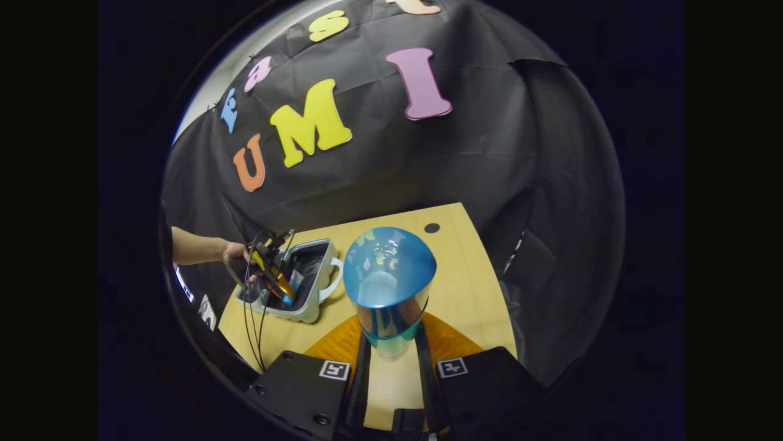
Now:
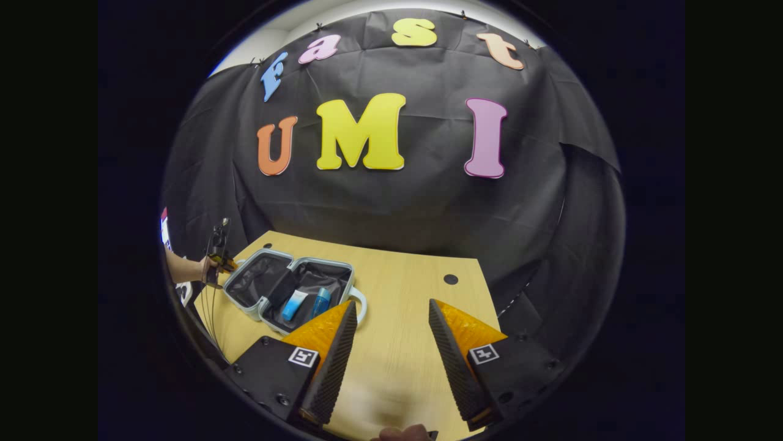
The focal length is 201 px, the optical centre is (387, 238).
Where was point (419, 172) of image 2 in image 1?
[366, 135]
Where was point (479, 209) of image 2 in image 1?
[440, 152]
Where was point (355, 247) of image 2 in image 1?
[339, 224]
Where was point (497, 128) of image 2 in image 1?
[426, 69]
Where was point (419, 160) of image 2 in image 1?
[363, 125]
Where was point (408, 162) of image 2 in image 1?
[355, 131]
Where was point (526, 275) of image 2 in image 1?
[522, 209]
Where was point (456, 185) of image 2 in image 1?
[403, 134]
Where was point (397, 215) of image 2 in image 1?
[365, 181]
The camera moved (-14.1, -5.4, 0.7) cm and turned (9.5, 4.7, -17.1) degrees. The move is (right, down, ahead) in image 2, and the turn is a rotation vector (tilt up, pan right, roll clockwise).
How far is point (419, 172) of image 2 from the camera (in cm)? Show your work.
Match in image 1: (366, 135)
Lens distortion: too large to triangulate
Depth by eye: about 72.7 cm
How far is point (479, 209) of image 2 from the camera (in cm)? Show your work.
Match in image 1: (440, 152)
Lens distortion: too large to triangulate
Depth by eye: about 75.3 cm
